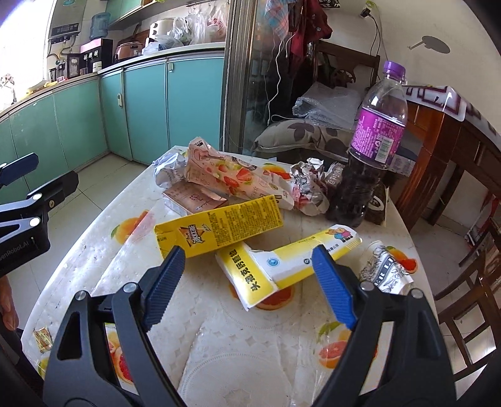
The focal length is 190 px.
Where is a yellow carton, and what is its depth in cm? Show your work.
Pixel: (204, 232)
Opposite edges: (213, 209), (224, 246)
Span in the image = sqrt((224 - 213)**2 + (246 - 209)**2) = 39 px
True span ~ 3.6 cm
Distance = focal length * true span / span in the image = 190 * 3.6 / 39 = 17.5 cm
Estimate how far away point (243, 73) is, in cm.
44.3
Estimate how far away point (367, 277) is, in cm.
18.4
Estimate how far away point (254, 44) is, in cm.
41.7
